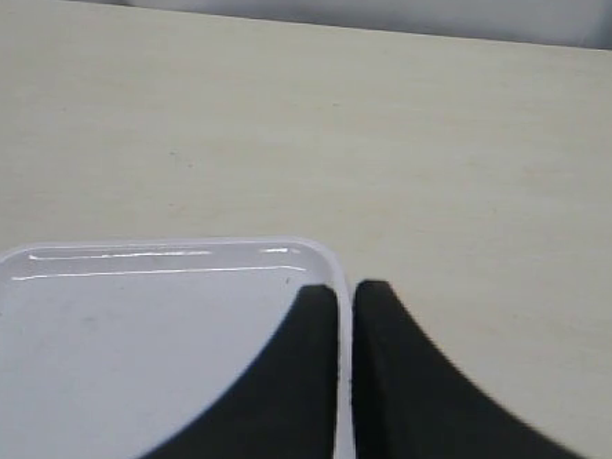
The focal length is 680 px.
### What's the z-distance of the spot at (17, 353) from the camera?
34.9 cm.

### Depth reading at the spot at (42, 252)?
38.7 cm.

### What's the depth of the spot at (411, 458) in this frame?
6.5 cm.

